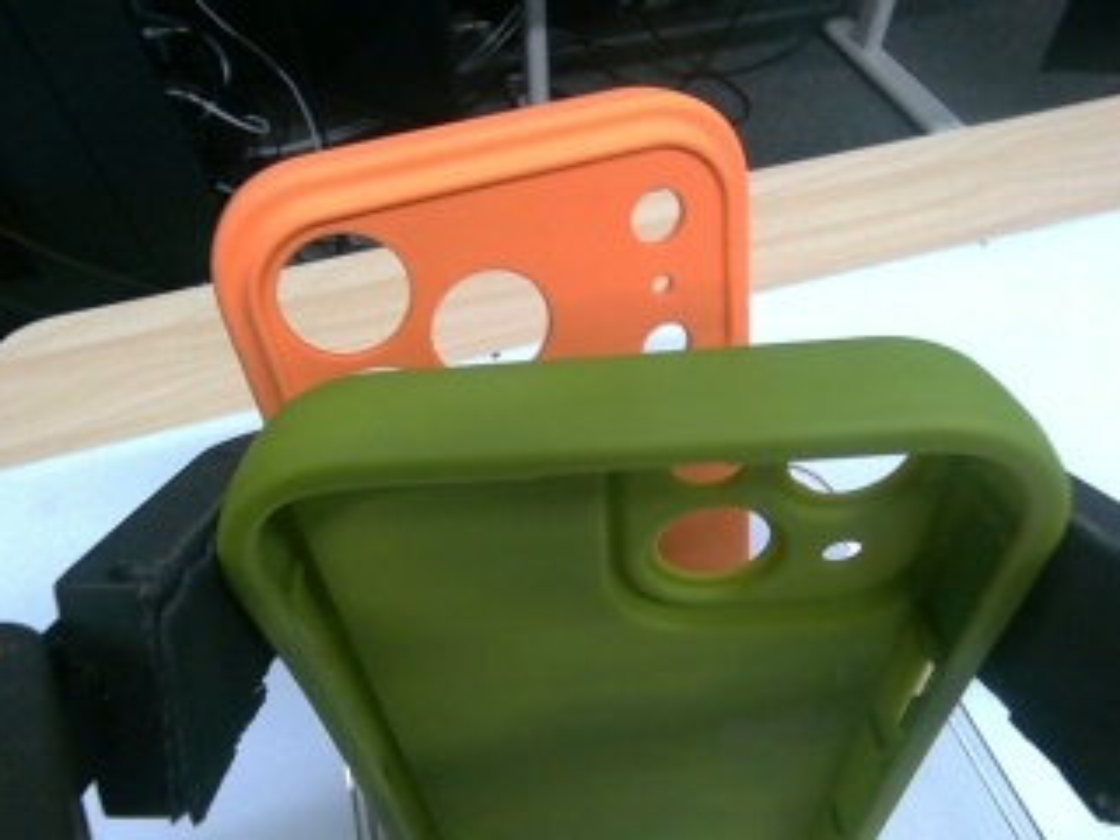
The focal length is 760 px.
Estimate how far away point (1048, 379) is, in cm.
25.9
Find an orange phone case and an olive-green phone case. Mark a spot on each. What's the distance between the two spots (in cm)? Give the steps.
Orange phone case: pixel (502, 211), depth ≈ 10.0 cm
Olive-green phone case: pixel (537, 698), depth ≈ 9.6 cm
Offset in the image plane ≈ 6.3 cm
Depth offset = 10.0 - 9.6 = 0.4 cm
Total distance = √(offset in the image plane² + depth offset²) = √(6.3² + 0.4²) = 6.3 cm
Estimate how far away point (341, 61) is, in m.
1.324
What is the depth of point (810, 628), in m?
0.087
